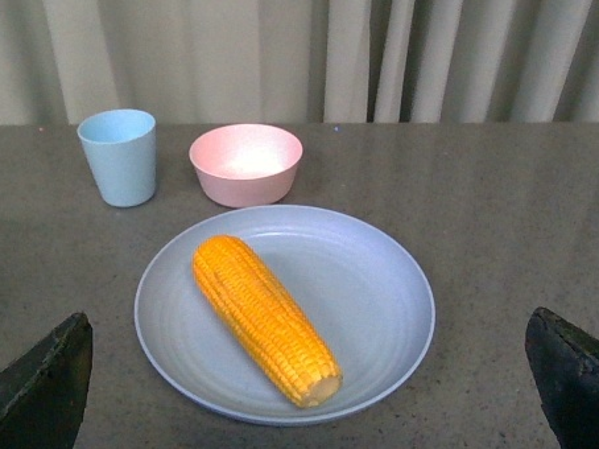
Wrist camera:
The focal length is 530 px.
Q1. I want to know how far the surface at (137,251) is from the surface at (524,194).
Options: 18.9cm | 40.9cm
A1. 40.9cm

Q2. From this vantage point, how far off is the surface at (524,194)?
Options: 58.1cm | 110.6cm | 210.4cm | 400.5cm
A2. 58.1cm

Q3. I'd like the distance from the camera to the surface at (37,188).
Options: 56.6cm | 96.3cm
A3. 56.6cm

